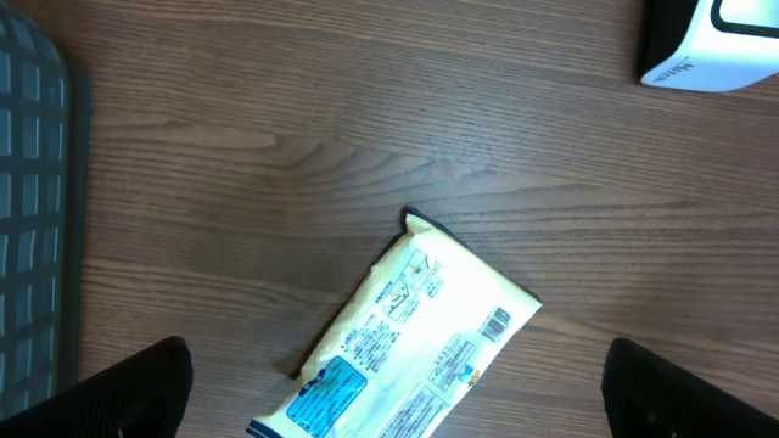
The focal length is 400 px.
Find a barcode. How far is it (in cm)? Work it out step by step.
Location: (496, 326)
Edges: (489, 337), (505, 311)
Apparent size = sqrt((505 - 489)^2 + (337 - 311)^2) = 31 px
True size: about 2.4 cm
Distance from the camera = focal length * true size / apparent size = 400 * 2.4 / 31 = 31.0 cm
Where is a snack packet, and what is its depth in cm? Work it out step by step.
Location: (433, 314)
Edges: (334, 321), (451, 408)
Apparent size = sqrt((451 - 334)^2 + (408 - 321)^2) = 146 px
True size: about 11.6 cm
Distance from the camera = focal length * true size / apparent size = 400 * 11.6 / 146 = 31.8 cm
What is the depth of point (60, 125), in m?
0.272
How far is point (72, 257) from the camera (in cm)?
31.1
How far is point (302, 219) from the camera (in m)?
0.336
